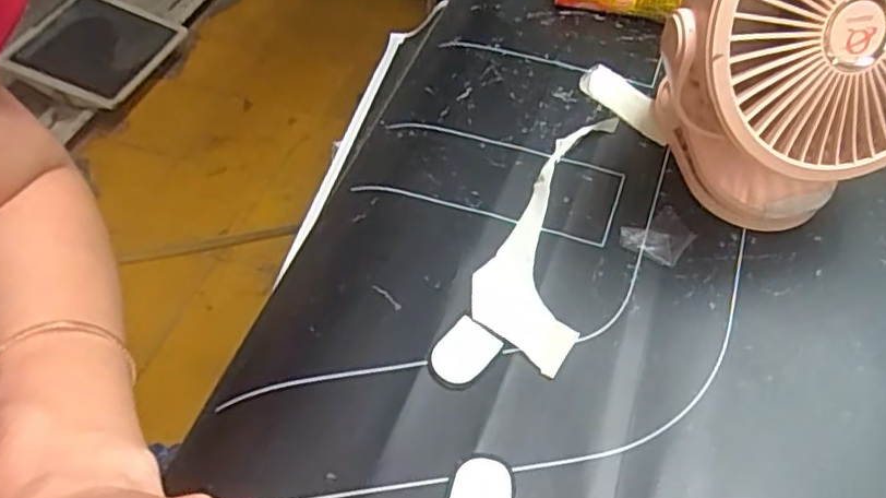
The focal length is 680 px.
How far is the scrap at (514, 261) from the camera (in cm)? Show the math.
Endpoints: (595, 122), (548, 378)
Actual size ≈ 13.4 cm
Size in the image = √((595 - 548)² + (378 - 122)²) = 260 px
Distance from the camera = focal length × actual size / size in the image = 680 × 13.4 / 260 = 35.0 cm
